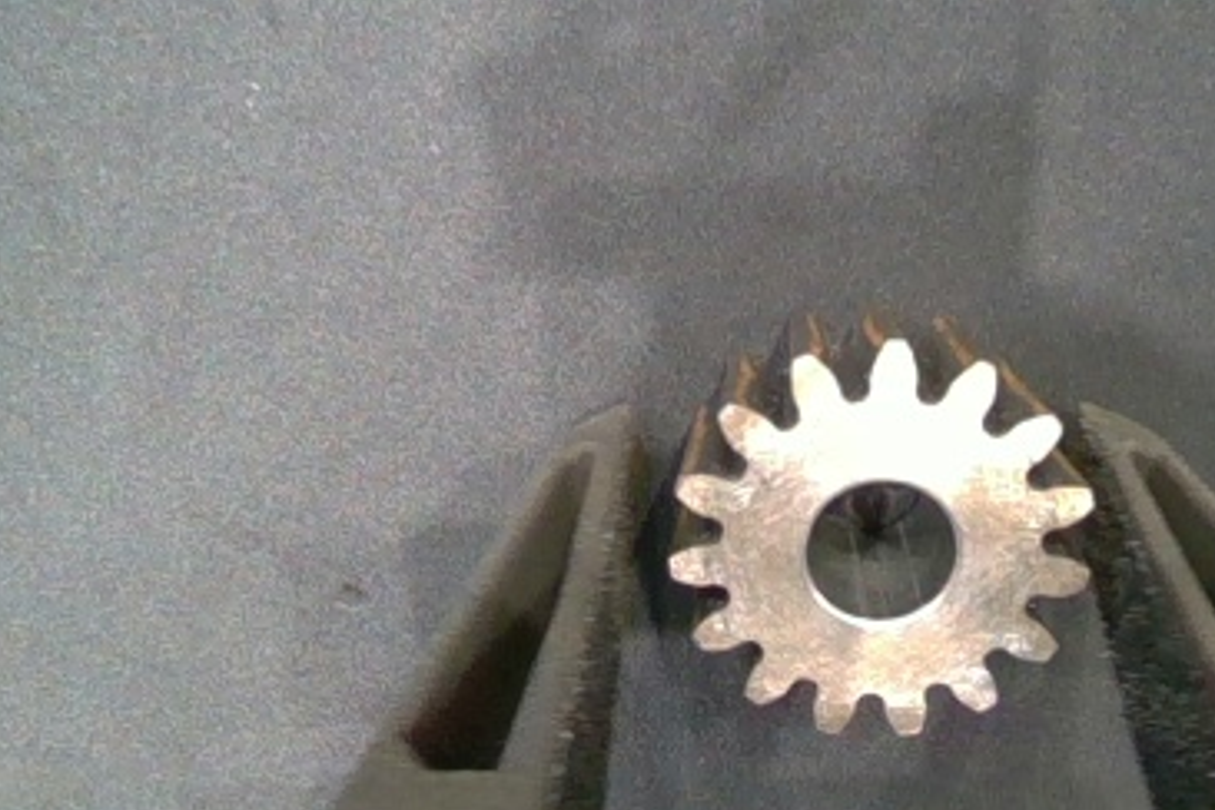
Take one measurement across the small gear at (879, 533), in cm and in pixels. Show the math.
True size: about 3.6 cm
Edge pixels: (872, 694), (889, 326)
Apparent size = sqrt((889 - 872)^2 + (694 - 326)^2) = 368 px
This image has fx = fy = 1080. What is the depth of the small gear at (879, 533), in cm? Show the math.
Depth = focal length * true size / apparent size = 1080 * 3.6 / 368 = 10.6 cm
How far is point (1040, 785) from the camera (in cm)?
14.4
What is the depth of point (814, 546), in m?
0.114
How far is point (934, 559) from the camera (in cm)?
11.1
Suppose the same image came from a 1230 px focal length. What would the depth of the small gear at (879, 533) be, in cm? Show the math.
Depth = focal length * true size / apparent size = 1230 * 3.6 / 368 = 12.0 cm
